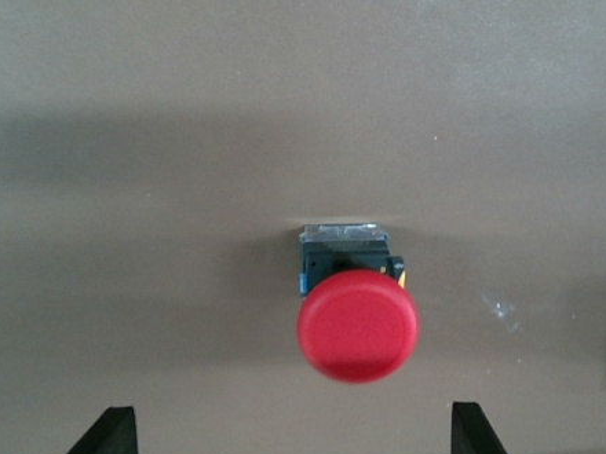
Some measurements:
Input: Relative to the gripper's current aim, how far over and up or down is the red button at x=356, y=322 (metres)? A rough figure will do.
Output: right by 0.02; up by 0.03
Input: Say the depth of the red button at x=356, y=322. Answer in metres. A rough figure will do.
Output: 0.17
